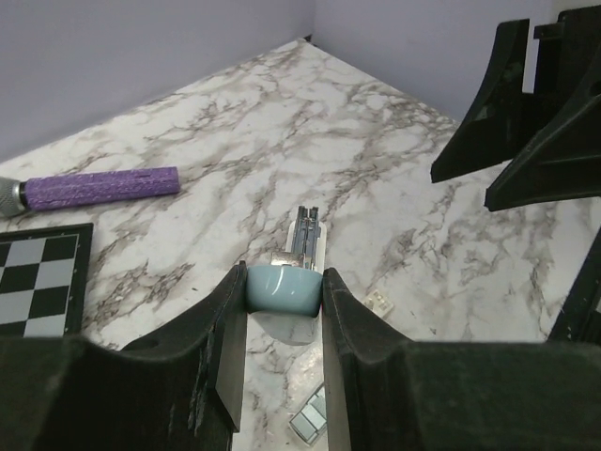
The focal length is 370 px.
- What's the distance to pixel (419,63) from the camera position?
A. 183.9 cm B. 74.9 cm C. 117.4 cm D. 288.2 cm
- B
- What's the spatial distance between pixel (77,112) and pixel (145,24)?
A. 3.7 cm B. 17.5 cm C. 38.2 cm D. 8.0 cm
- B
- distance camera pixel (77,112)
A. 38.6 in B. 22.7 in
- B
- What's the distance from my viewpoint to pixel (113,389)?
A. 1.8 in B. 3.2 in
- A
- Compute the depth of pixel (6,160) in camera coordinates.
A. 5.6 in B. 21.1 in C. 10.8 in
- B
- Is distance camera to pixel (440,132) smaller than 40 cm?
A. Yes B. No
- B
